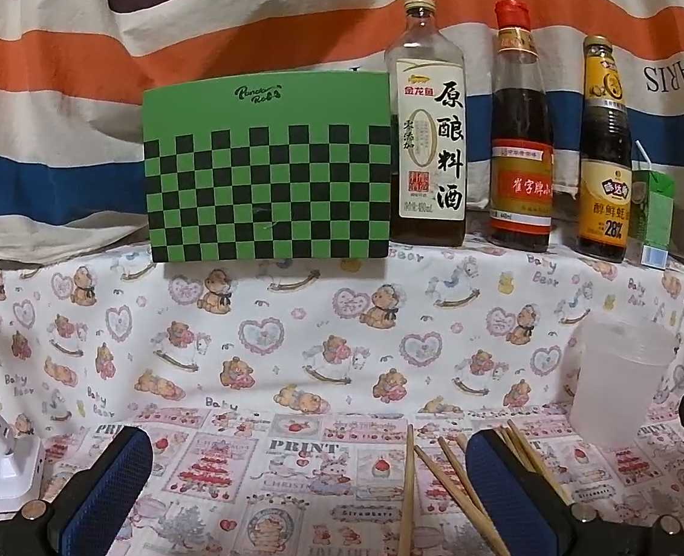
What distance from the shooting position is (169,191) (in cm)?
23.6

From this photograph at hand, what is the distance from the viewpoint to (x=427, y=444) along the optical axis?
0.268 m

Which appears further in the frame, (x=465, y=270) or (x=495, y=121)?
(x=495, y=121)

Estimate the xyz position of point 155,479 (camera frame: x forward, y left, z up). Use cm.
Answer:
(21.0, 13.0, -14.0)

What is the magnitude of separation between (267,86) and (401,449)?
0.281 metres

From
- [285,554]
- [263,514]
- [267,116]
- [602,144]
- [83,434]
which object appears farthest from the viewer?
[602,144]

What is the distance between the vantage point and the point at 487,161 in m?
0.327

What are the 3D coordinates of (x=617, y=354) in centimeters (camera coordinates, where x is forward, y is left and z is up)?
(22.8, -21.8, -5.1)

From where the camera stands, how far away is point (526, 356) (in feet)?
1.013

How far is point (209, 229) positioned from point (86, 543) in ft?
0.720

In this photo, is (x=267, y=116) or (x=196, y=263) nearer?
(x=267, y=116)

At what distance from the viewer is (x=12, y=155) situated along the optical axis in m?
0.239

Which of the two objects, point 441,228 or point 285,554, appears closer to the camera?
point 285,554

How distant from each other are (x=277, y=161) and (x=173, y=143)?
2.95 inches

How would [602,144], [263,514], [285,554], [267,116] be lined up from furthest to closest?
[602,144] > [267,116] > [263,514] > [285,554]

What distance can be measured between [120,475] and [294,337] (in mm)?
220

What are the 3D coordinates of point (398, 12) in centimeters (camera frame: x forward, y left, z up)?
(33.0, -6.9, 29.4)

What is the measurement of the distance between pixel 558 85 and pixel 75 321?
0.532 metres

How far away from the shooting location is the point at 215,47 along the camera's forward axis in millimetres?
274

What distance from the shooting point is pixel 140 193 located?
1.021ft

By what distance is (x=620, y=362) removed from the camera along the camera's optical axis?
8.91 inches

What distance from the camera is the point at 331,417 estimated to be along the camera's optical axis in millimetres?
305

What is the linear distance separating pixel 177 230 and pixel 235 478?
0.594ft
